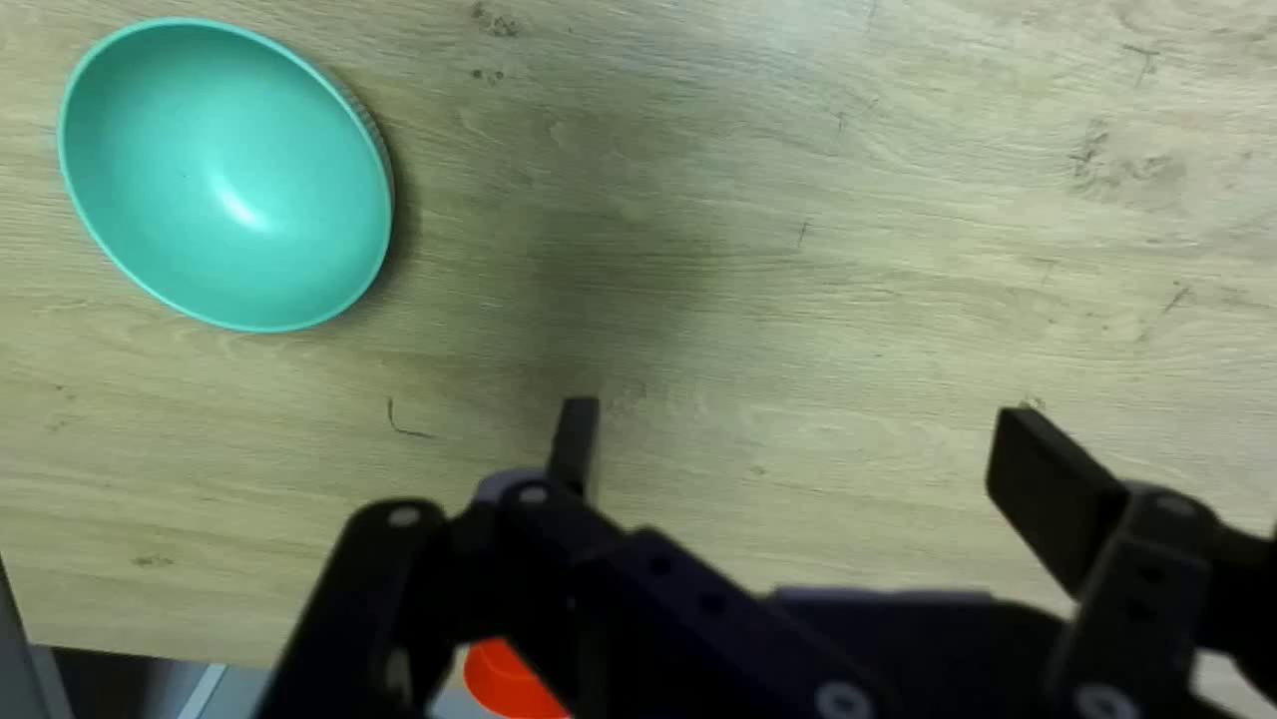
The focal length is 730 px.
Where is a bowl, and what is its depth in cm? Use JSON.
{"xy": [229, 180], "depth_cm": 41.2}
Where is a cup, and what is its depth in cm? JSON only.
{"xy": [511, 682], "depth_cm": 43.5}
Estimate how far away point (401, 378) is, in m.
0.48
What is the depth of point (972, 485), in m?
0.53
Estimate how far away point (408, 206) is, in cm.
42.4
